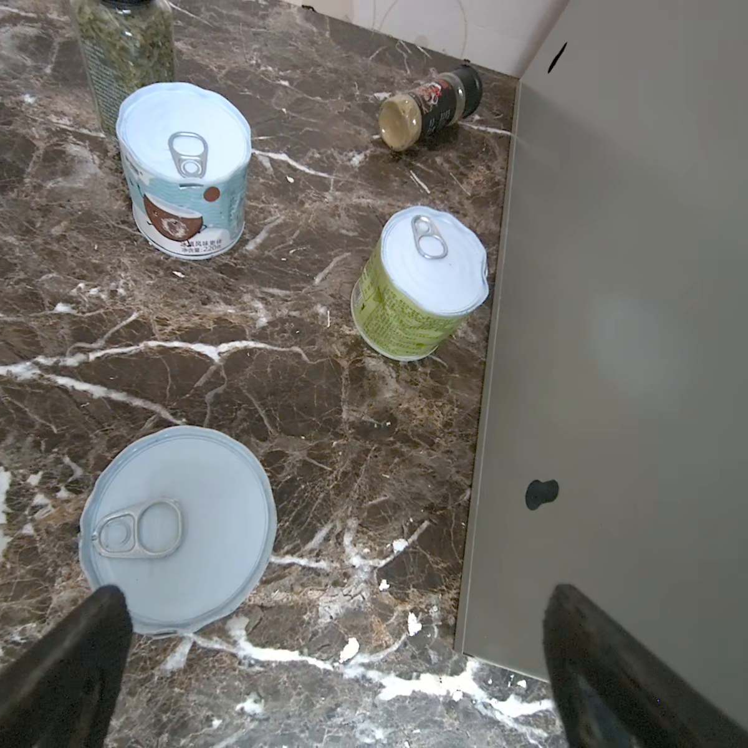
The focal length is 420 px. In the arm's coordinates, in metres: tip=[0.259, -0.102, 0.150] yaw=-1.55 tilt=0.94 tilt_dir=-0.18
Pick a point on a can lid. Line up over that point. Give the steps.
Can lid: at (179, 518)
Where the gripper would land: (254, 600)
Offset right in the image ≈ -0.039 m
Offset up in the image ≈ 0.030 m
Image right, in the arm's axes = (cos(yaw), sin(yaw)) = (cos(-1.55), sin(-1.55)) = (0.021, -1.000)
Image up, in the arm's axes = (-sin(yaw), cos(yaw)) = (1.000, 0.021)
Move = offset right · image right + offset up · image up = -0.039 · (0.021, -1.000) + 0.030 · (1.000, 0.021) = (0.029, 0.040) m
Goal = tip + move = (0.259, -0.102) + (0.029, 0.040) = (0.288, -0.062) m
Distance to move = √(0.029² + 0.040²) = 0.049 m
Lined up before the move (within 0.02 m)? 0.049 ≥ 0.02, so no
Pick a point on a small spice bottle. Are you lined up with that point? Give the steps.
Small spice bottle: at (445, 100)
Where the gripper would land: (254, 600)
Offset right in the image ≈ 0.134 m
Offset up in the image ≈ 0.367 m
Image right, in the arm's axes = (cos(yaw), sin(yaw)) = (cos(-1.55), sin(-1.55)) = (0.021, -1.000)
Image up, in the arm's axes = (-sin(yaw), cos(yaw)) = (1.000, 0.021)
Move = offset right · image right + offset up · image up = 0.134 · (0.021, -1.000) + 0.367 · (1.000, 0.021) = (0.370, -0.126) m
Goal = tip + move = (0.259, -0.102) + (0.370, -0.126) = (0.629, -0.228) m
Distance to move = √(0.370² + (-0.126)²) = 0.391 m
Lined up (within 0.02 m)? 0.391 ≥ 0.02, so no
